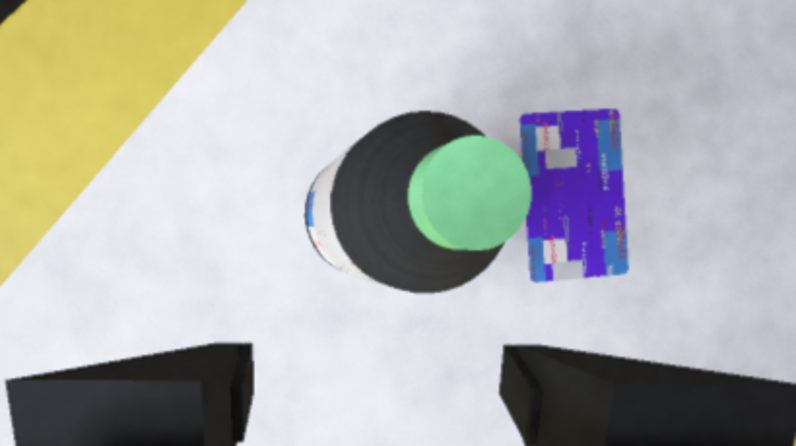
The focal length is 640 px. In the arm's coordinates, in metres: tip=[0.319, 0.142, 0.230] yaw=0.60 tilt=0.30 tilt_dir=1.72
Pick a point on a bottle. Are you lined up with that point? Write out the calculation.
Bottle: pixel (441, 198)
Going straight down, the gripper lands at: (302, 299)
Gap right in the picture: about 0.021 m
Gap up in the picture: about 0.040 m
Picture right, in the arm's axes = (cos(yaw), sin(yaw)) = (cos(0.60), sin(0.60)) = (0.825, 0.565)
Picture up, in the arm's axes = (-sin(yaw), cos(yaw)) = (-0.565, 0.825)
Move = gap right * picture right + gap up * picture up = 0.021 * (0.825, 0.565) + 0.040 * (-0.565, 0.825) = (-0.005, 0.045) m
New position = tip + move = (0.319, 0.142) + (-0.005, 0.045) = (0.314, 0.187) m
Distance to move = sqrt((-0.005)^2 + 0.045^2) = 0.045 m
Lined up (within 0.02 m)? 0.045 >= 0.02, so no
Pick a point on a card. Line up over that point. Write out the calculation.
Card: pixel (575, 194)
Going straight down, the gripper lands at: (302, 299)
Gap right in the picture: about 0.140 m
Gap up in the picture: about 0.054 m
Picture right, in the arm's axes = (cos(yaw), sin(yaw)) = (cos(0.60), sin(0.60)) = (0.825, 0.565)
Picture up, in the arm's axes = (-sin(yaw), cos(yaw)) = (-0.565, 0.825)
Move = gap right * picture right + gap up * picture up = 0.140 * (0.825, 0.565) + 0.054 * (-0.565, 0.825) = (0.085, 0.124) m
New position = tip + move = (0.319, 0.142) + (0.085, 0.124) = (0.404, 0.266) m
Distance to move = sqrt(0.085^2 + 0.124^2) = 0.150 m
Lined up before moving (within 0.02 m)? 0.150 >= 0.02, so no
